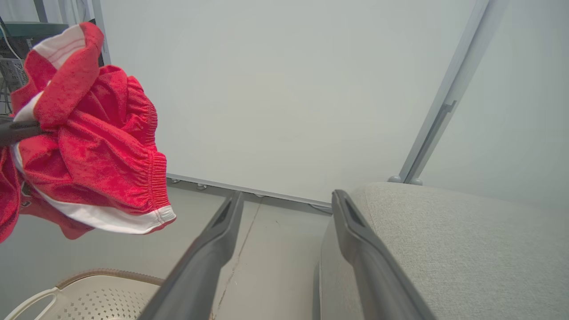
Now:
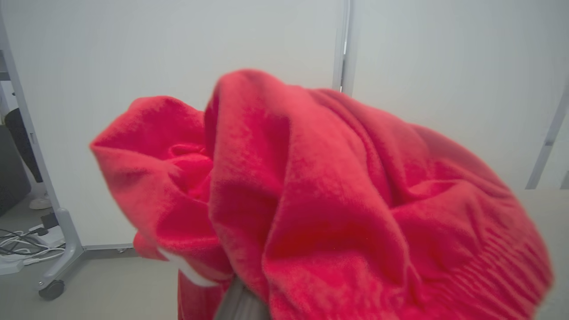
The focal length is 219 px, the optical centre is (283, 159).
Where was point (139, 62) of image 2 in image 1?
out of view
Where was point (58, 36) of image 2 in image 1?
out of view
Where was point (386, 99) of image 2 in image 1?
[525, 80]
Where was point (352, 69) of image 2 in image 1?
[494, 28]
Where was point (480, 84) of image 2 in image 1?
out of view
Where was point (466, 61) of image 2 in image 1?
out of view
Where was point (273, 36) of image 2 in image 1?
out of view
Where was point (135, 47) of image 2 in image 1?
out of view
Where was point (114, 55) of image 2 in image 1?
out of view
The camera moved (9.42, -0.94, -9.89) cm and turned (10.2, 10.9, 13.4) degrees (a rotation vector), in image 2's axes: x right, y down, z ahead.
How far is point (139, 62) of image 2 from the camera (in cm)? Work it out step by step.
Same point in image 1: out of view, so can't triangulate
Depth by eye ≈ 63.3 cm
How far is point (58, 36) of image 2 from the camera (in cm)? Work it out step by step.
Same point in image 1: out of view, so can't triangulate
Depth by eye ≈ 57.5 cm
